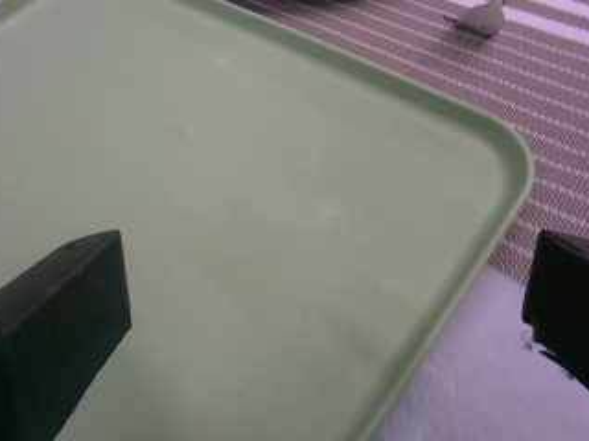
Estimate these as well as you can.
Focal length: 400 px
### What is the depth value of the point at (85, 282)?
around 72 millimetres

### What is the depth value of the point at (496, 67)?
around 225 millimetres

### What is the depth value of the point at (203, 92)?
around 238 millimetres

